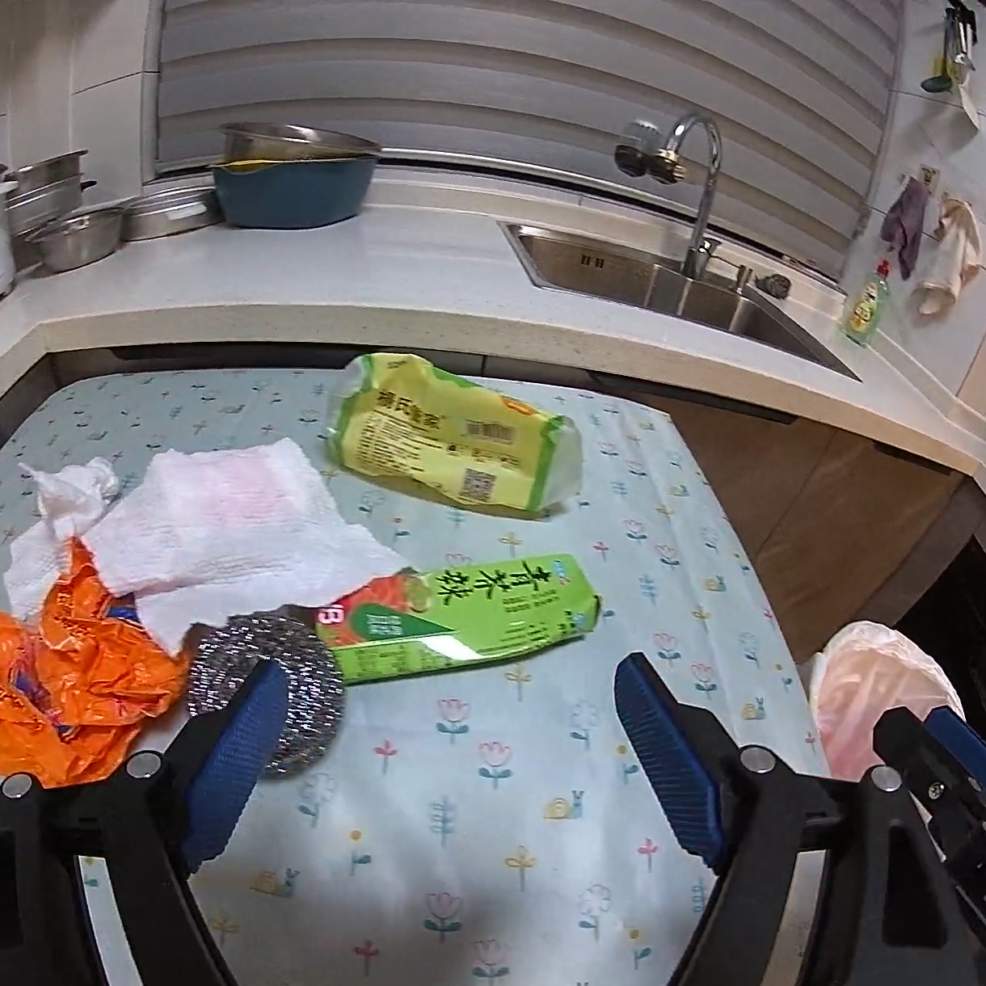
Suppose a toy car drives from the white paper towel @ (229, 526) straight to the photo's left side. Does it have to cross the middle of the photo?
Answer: no
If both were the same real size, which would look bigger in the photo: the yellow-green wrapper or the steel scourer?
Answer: the steel scourer
